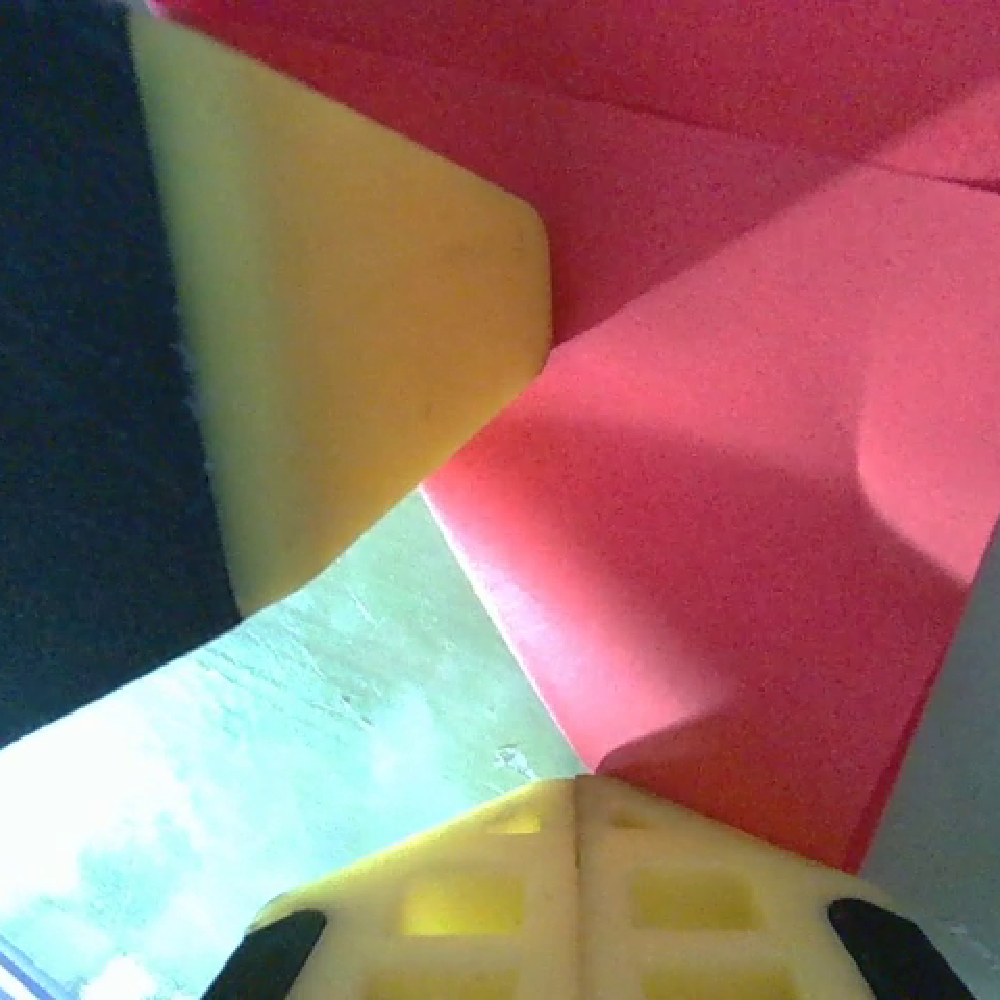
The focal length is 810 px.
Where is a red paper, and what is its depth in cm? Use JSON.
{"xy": [719, 530], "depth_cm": 7.6}
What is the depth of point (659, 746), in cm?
8.6
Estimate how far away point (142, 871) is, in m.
0.149
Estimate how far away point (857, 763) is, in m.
0.076
